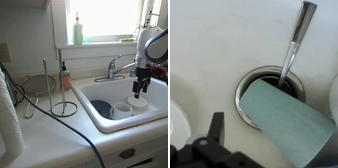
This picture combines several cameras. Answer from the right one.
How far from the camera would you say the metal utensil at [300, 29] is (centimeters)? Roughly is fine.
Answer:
33 centimeters
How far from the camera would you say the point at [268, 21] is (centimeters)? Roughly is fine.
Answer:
33 centimeters
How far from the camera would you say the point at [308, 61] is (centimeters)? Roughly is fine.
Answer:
35 centimeters
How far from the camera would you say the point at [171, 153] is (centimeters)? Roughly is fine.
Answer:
10 centimeters
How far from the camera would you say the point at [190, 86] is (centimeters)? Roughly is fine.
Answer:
36 centimeters
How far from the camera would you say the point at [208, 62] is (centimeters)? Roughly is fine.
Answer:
35 centimeters
